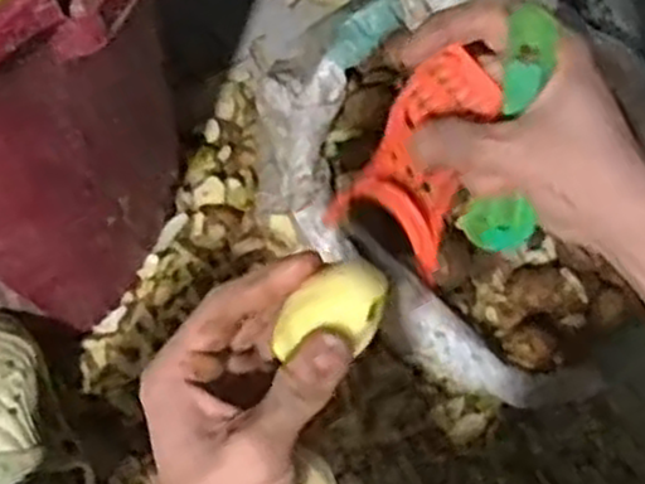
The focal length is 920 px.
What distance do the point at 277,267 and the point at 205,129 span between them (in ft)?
2.129

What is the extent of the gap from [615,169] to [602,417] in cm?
59.8

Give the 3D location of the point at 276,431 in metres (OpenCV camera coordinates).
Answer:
(-0.017, 0.071, 0.343)

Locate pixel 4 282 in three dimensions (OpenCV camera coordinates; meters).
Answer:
(-0.251, 0.032, 0.730)

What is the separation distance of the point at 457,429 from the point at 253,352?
50.9 cm

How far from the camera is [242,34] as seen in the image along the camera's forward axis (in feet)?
3.561

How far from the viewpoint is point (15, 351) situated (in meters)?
0.774

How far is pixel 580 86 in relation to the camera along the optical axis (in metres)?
0.395

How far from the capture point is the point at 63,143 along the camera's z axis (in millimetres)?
618

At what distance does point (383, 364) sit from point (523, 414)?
0.538 ft

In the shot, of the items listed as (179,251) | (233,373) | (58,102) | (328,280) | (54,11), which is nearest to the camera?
(328,280)

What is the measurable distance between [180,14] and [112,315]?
398 mm

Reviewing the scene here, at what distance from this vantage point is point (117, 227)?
76.7cm

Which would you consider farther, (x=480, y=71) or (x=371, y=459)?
(x=371, y=459)

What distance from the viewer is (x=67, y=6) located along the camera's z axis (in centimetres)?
47.6

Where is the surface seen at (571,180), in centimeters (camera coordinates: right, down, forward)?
(10.8, -2.7, 39.6)

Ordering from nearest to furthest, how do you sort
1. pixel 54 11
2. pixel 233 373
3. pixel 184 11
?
1. pixel 233 373
2. pixel 54 11
3. pixel 184 11

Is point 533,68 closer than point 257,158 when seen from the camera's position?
Yes

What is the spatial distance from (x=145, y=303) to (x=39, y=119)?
0.365 meters

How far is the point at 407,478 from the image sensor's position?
83.8 centimetres

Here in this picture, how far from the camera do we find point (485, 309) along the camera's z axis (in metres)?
0.891

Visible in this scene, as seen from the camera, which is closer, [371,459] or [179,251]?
[371,459]

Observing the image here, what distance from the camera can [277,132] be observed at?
912 mm
